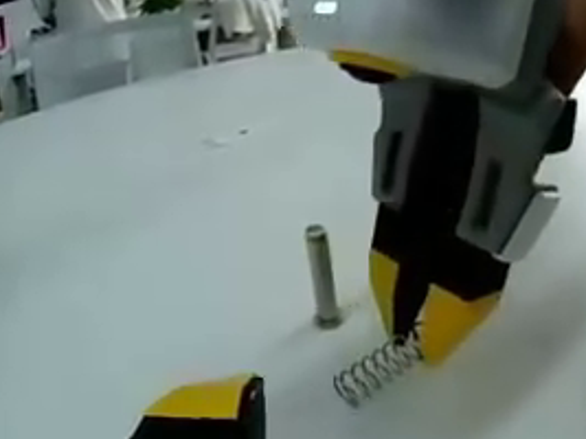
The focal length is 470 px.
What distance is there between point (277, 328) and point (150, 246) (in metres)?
0.15

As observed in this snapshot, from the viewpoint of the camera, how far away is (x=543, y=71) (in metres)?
0.13

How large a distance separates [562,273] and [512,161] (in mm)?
163

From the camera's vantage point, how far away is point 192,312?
0.916ft

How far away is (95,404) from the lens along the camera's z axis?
0.702ft

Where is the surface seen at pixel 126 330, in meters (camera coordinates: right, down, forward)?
(-0.104, 0.068, 0.267)

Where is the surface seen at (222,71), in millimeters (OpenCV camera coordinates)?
(-176, -341, 1048)

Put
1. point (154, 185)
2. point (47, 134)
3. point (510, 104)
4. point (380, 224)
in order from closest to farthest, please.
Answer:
point (510, 104) < point (380, 224) < point (154, 185) < point (47, 134)

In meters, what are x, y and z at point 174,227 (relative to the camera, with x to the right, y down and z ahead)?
(-0.100, 0.007, 0.382)

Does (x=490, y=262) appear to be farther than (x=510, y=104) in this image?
Yes

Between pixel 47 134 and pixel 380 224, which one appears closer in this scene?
pixel 380 224

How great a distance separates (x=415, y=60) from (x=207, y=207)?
313mm

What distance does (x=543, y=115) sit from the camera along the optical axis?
13.4cm

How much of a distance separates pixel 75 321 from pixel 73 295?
0.03 metres

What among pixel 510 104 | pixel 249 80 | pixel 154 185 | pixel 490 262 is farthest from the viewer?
pixel 249 80

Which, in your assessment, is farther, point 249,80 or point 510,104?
point 249,80

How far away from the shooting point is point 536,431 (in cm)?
16.9

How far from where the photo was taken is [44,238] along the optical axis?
380 mm

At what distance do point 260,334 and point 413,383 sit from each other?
0.09 m

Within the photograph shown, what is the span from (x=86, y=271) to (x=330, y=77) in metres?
0.67

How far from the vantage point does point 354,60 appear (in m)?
0.13

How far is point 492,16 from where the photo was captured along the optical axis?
0.355ft

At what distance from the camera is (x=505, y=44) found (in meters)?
0.11
